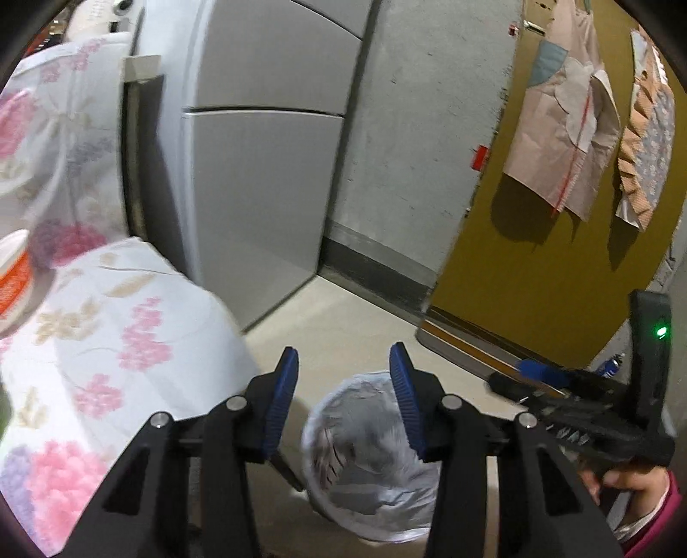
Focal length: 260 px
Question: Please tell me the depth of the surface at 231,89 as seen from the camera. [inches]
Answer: around 13.0 in

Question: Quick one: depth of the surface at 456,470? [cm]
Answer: around 5.0 cm

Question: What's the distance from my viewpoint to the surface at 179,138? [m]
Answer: around 0.344 m

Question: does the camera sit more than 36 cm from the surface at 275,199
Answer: yes

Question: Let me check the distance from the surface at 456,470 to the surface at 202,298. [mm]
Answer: around 212 mm

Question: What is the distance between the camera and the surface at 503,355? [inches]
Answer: around 33.3 in

